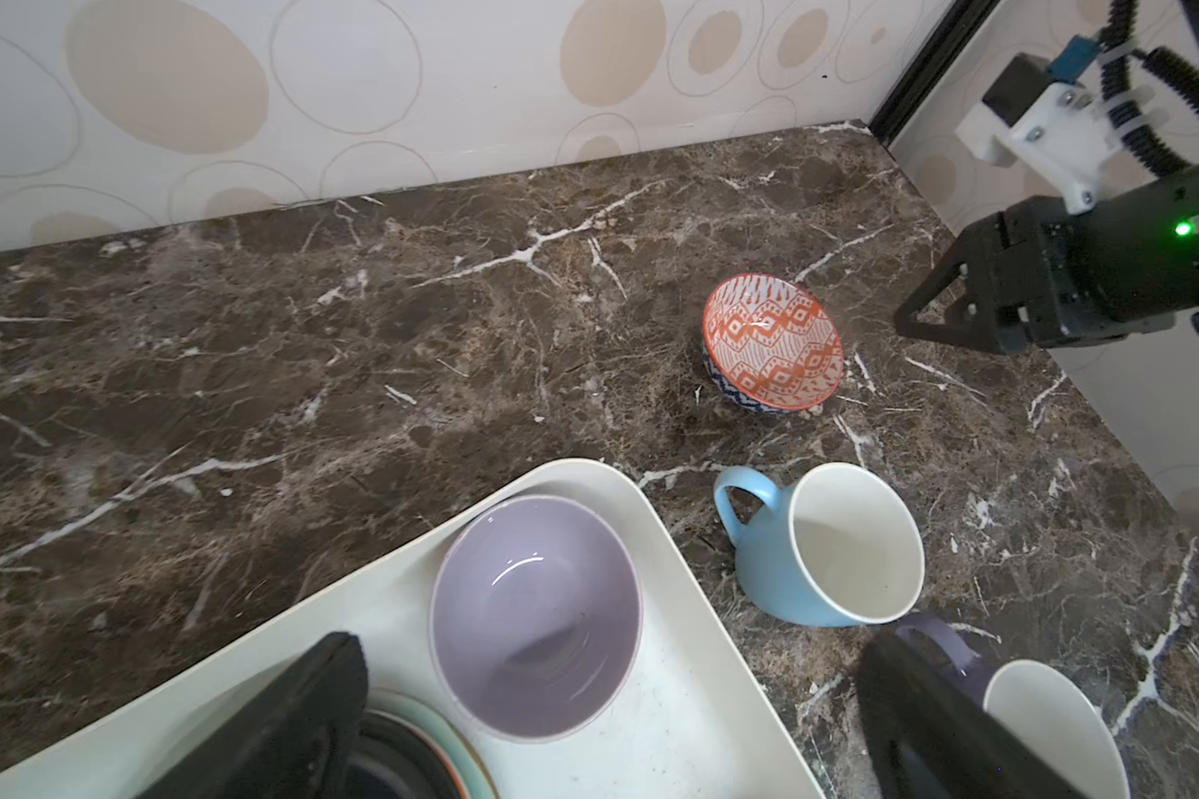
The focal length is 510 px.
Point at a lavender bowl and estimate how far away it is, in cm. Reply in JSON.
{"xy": [534, 625], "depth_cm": 31.1}
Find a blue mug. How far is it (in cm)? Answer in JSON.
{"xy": [828, 547], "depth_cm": 35.9}
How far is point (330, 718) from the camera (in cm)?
8.4
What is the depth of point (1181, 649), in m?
0.413
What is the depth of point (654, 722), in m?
0.314
